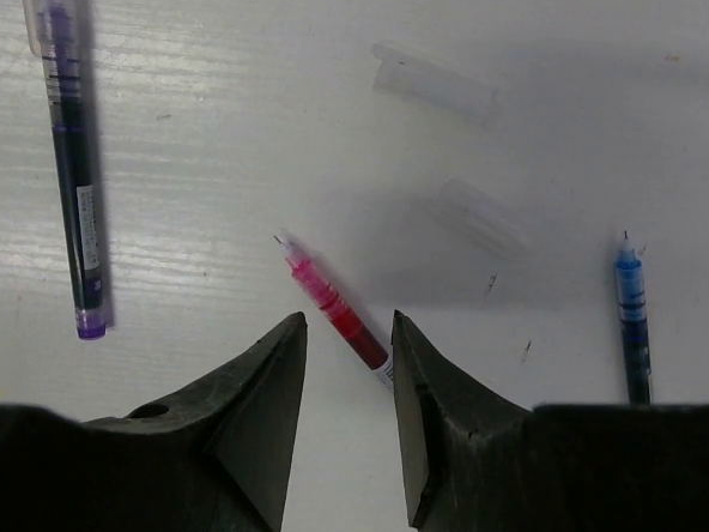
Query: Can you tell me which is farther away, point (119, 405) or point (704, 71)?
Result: point (119, 405)
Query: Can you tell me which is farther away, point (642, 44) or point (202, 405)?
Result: point (642, 44)
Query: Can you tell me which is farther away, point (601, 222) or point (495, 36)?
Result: point (601, 222)
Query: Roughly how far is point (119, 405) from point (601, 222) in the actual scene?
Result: 8.2 inches
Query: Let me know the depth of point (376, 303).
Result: 7.4 inches
